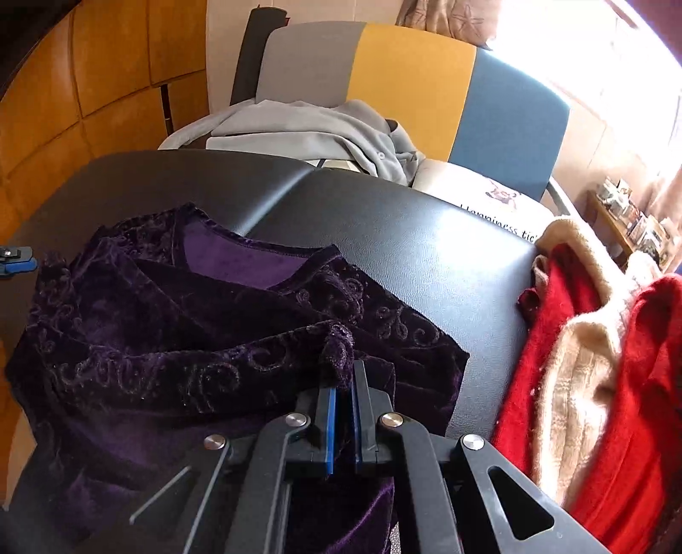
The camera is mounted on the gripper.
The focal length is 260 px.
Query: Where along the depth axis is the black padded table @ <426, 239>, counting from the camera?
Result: Approximately 0.318m
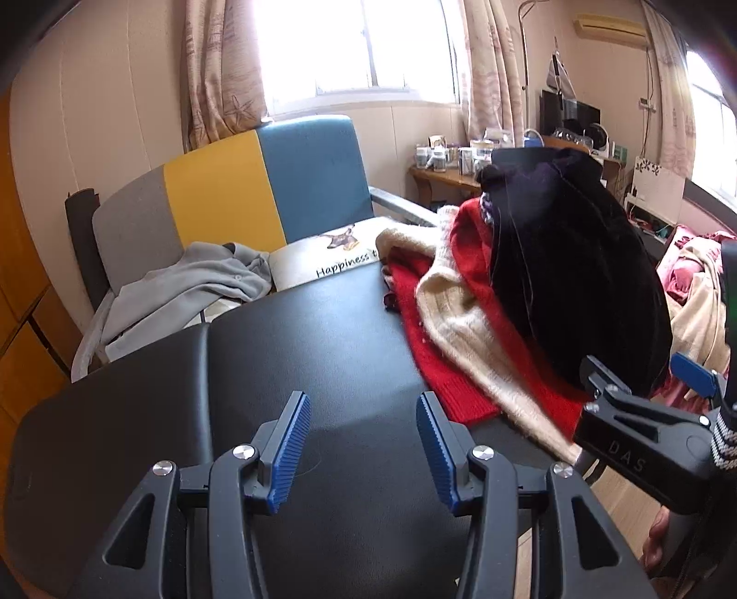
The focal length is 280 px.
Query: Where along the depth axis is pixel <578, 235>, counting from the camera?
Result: Approximately 0.246m
